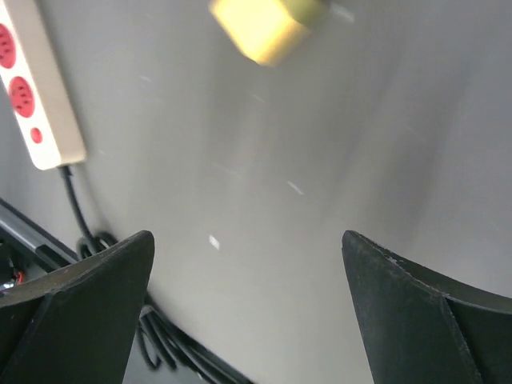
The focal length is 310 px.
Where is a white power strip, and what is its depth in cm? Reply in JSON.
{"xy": [29, 70], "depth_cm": 27.2}
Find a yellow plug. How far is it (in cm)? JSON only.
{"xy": [266, 28], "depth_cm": 16.8}
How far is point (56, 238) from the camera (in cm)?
38.4
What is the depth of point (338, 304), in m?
0.224
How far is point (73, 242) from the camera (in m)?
0.368
